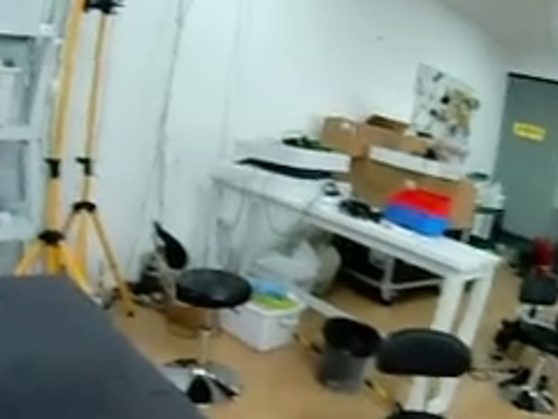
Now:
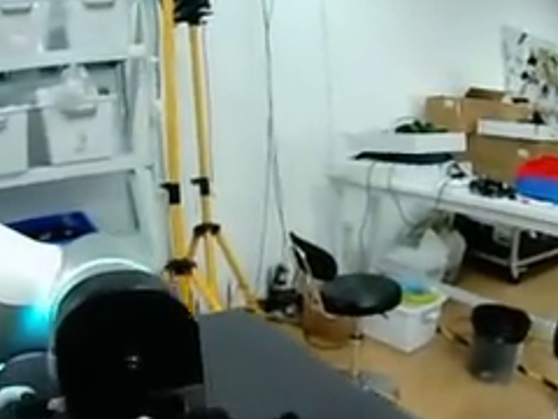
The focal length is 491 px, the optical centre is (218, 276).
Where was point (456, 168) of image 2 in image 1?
[332, 187]
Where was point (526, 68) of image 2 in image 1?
[437, 106]
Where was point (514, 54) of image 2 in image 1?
[428, 91]
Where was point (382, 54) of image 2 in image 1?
[289, 69]
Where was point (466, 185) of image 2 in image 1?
[336, 203]
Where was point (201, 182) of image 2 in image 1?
[85, 162]
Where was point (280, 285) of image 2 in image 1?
[151, 271]
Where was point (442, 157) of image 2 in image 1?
[320, 174]
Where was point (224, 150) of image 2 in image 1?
[111, 135]
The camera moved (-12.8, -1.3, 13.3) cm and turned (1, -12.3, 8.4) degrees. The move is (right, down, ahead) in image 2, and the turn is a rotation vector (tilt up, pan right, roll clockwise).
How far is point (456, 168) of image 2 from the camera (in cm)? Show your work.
Same point in image 1: (332, 187)
Lens distortion: too large to triangulate
Depth ~ 204.5 cm
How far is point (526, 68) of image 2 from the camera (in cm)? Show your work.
Same point in image 1: (437, 106)
Lens distortion: too large to triangulate
Depth ~ 337.8 cm
